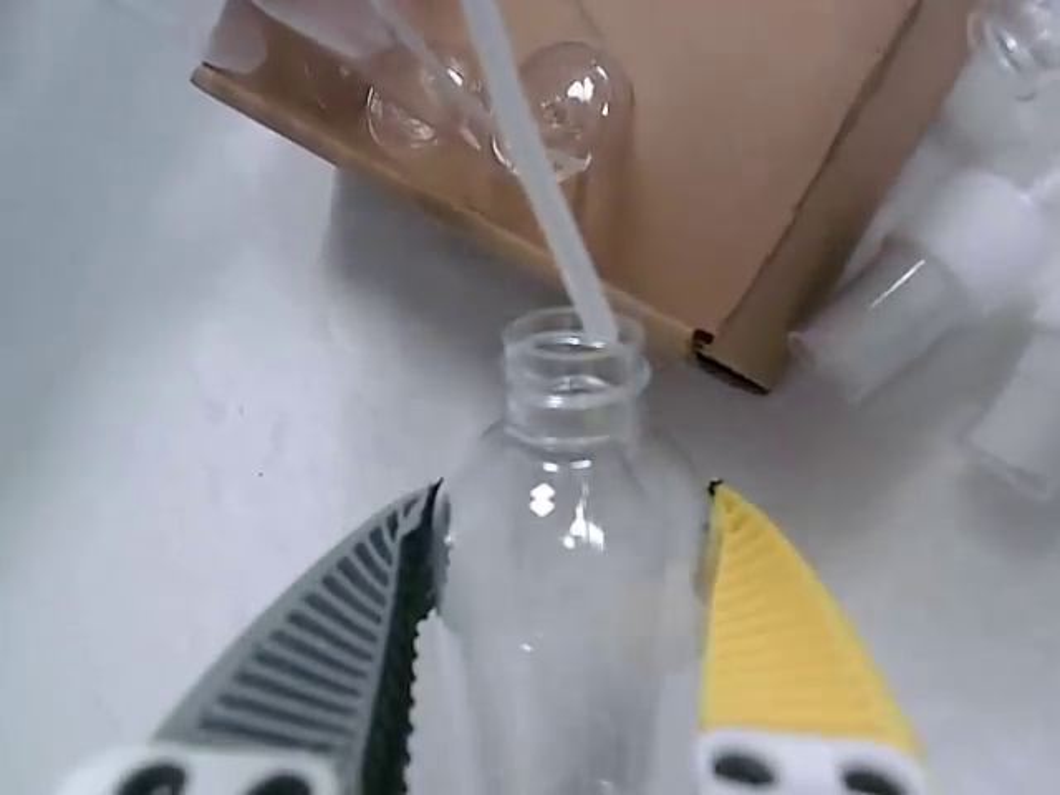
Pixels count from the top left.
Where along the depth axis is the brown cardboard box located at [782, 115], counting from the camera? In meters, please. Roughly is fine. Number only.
0.17
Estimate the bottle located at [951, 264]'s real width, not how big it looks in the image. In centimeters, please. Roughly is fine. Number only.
2
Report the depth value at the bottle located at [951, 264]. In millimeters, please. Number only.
136
